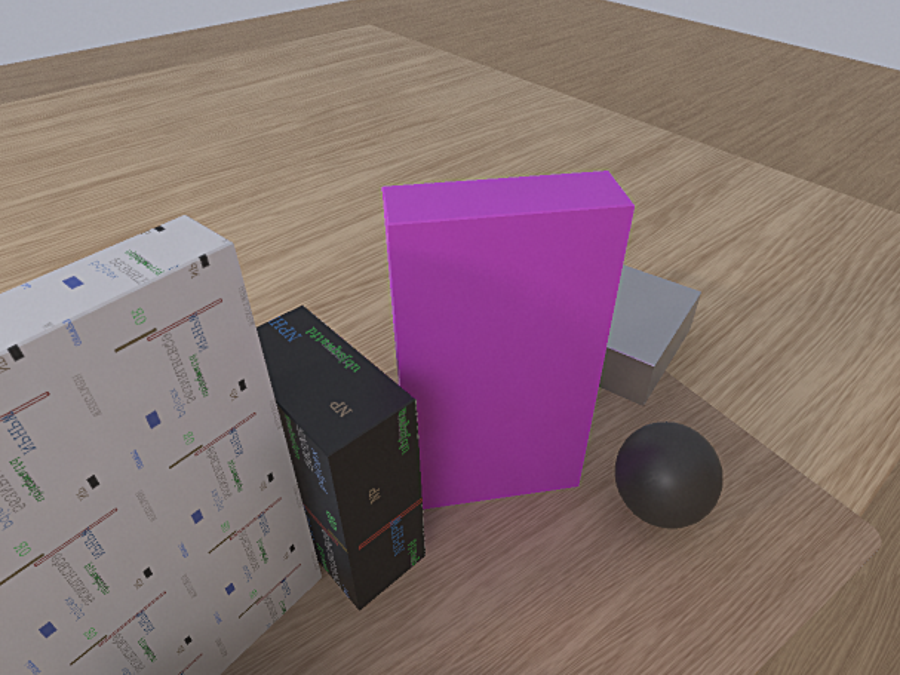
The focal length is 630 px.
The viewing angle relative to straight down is 49 degrees.
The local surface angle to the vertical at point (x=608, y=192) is 90 degrees.
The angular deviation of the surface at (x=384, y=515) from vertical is 0 degrees.
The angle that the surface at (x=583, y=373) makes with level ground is 90 degrees.
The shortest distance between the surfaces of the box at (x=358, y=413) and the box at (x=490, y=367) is 1.4 centimetres.
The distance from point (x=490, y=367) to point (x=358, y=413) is 8.3 centimetres.
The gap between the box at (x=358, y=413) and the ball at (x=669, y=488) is 12.6 centimetres.
